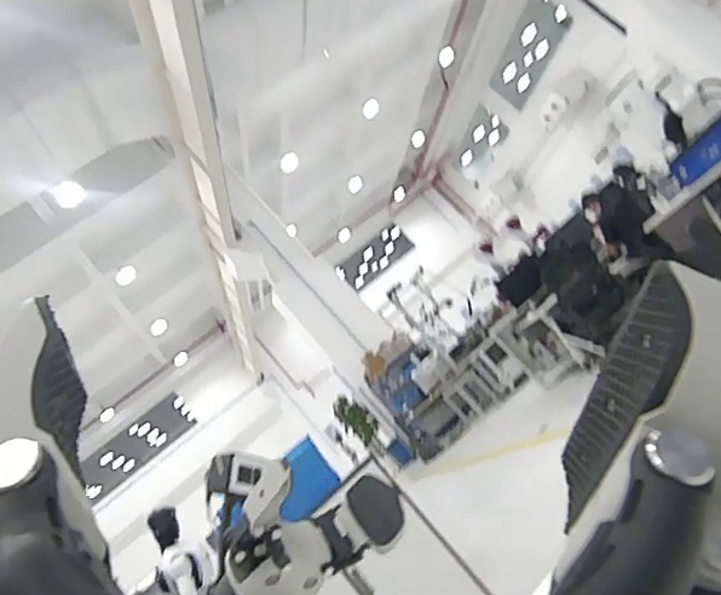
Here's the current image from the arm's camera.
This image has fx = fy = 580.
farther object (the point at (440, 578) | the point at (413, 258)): the point at (413, 258)
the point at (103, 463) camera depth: 6.64 metres
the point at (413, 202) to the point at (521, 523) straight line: 4.43 metres
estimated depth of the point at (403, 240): 6.96 metres
